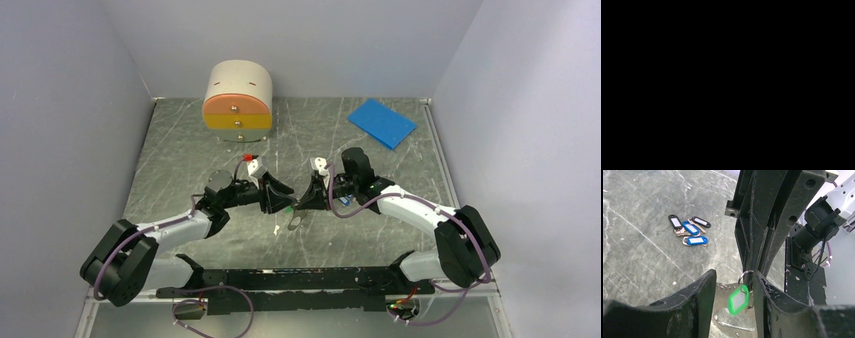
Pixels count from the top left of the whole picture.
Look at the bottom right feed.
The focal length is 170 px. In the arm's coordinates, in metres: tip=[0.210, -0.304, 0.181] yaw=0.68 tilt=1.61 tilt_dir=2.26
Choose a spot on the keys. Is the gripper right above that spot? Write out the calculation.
Keys: pixel (738, 300)
Where the gripper would land: (700, 327)
Offset right in the picture ≈ 0.015 m
Offset up in the picture ≈ -0.012 m (as if seen from straight overhead; perspective puts the point's pixel above the landing spot)
Picture right, in the arm's axes = (cos(yaw), sin(yaw)) = (cos(0.68), sin(0.68)) = (0.778, 0.629)
Picture up, in the arm's axes = (-sin(yaw), cos(yaw)) = (-0.629, 0.778)
Move = offset right × picture right + offset up × picture up = 0.015 × (0.778, 0.629) + (-0.012) × (-0.629, 0.778) = (0.019, 0.000) m
Goal = tip + move = (0.210, -0.304) + (0.019, 0.000) = (0.229, -0.304) m
Length of the move = √(0.019² + 0.000²) = 0.019 m
Lined up (within 0.02 m)? 0.019 < 0.02, so yes
